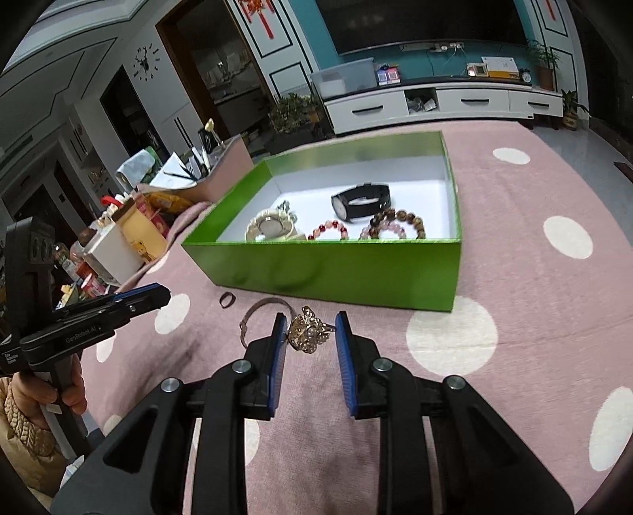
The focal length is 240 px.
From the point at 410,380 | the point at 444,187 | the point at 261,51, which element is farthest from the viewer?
the point at 261,51

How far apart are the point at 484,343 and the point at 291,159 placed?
1.113 ft

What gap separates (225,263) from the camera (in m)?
0.237

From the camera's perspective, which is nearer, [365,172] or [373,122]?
[365,172]

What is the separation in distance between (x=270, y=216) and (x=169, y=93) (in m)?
2.900

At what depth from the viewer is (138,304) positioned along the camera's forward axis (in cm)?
15.7

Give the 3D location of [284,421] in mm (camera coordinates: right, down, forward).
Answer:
(-21, 121, 150)

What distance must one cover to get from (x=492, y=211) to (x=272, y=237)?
277mm

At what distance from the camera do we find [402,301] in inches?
6.99

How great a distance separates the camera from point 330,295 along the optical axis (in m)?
0.206

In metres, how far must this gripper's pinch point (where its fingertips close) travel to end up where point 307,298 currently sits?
0.098

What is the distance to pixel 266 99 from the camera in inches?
130.89

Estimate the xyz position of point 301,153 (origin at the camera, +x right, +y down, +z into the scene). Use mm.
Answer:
(-18, -153, 337)

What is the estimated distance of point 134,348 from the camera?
262 mm

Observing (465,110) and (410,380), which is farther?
(465,110)

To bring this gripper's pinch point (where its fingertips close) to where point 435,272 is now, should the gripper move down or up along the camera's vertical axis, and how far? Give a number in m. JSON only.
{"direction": "up", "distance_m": 0.027}

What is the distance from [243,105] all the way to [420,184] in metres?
3.564

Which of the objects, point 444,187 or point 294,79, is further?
point 294,79

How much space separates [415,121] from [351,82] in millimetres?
545

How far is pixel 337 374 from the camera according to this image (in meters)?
0.165

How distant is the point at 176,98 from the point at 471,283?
10.000ft

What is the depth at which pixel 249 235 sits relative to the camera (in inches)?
11.70

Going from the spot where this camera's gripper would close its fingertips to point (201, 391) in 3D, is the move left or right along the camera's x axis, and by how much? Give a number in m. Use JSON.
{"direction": "left", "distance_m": 0.037}

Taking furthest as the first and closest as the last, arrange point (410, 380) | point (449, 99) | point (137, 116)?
point (137, 116) > point (449, 99) > point (410, 380)

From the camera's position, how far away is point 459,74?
1.254m

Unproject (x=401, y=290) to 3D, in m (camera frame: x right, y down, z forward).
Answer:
(0.064, 0.024, 0.168)

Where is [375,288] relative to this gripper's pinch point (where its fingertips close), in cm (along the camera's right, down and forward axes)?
(4.6, -1.3, 4.9)
